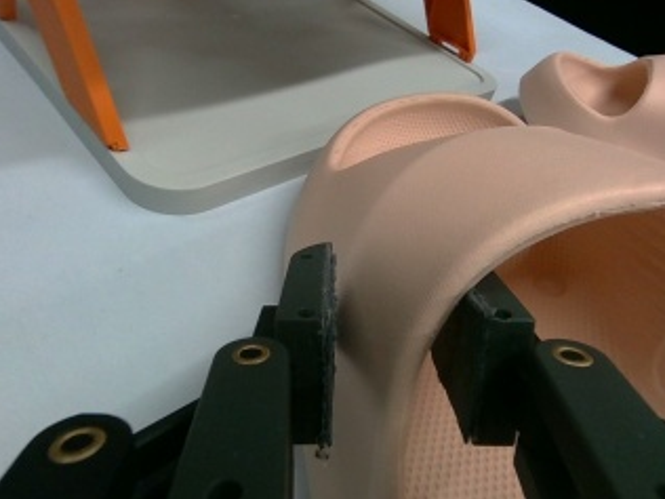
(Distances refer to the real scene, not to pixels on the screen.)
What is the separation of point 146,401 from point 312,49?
0.220 metres

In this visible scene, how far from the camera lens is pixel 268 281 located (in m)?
0.158

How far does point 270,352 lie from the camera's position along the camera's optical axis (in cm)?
6.9

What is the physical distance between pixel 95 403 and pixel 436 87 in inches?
9.38

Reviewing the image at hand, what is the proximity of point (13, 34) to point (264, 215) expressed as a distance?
0.144 meters

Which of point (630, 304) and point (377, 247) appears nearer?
point (377, 247)

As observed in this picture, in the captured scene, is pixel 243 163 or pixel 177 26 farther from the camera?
pixel 177 26

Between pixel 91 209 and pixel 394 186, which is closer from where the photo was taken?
pixel 394 186

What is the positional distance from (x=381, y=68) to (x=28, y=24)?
18.0cm

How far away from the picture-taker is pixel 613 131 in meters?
0.228

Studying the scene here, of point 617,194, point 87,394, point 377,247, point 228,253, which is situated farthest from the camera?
point 228,253

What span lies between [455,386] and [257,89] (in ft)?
0.618

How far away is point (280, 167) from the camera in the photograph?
7.45 inches

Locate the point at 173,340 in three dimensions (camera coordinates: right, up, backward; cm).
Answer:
(-4.7, -2.7, -13.5)

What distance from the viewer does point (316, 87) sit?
0.240 m

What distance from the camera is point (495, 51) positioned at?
36.5cm

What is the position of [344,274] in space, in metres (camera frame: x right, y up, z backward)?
(0.003, -0.006, -0.100)

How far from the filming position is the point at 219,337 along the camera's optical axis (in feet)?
0.456

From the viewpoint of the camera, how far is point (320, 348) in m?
0.072

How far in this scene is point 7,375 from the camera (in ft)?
0.389

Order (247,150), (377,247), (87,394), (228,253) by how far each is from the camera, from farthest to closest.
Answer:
(247,150) > (228,253) > (87,394) > (377,247)

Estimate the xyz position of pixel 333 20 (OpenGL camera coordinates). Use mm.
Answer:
(1, 155, -307)
